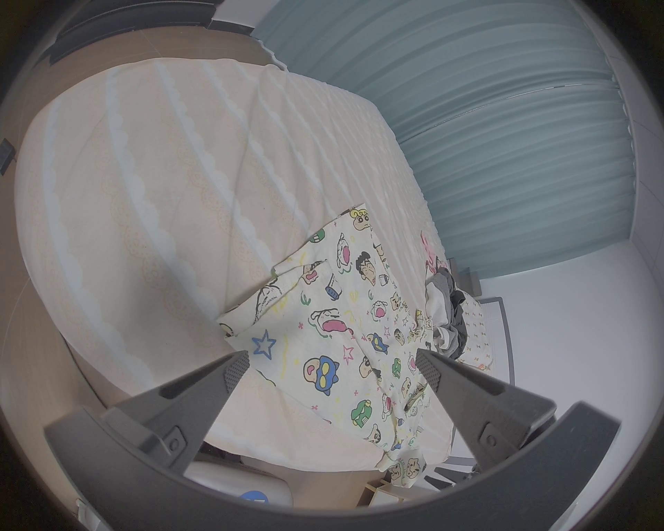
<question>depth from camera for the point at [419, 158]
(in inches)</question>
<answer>46.8 inches</answer>
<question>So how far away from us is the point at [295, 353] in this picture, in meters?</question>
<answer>0.163 meters</answer>
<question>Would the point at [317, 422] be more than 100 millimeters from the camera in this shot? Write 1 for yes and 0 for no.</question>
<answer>1</answer>
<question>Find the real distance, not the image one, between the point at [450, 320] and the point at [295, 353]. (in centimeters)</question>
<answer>68.8 centimeters</answer>
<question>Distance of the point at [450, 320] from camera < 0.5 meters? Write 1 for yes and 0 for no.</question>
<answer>0</answer>
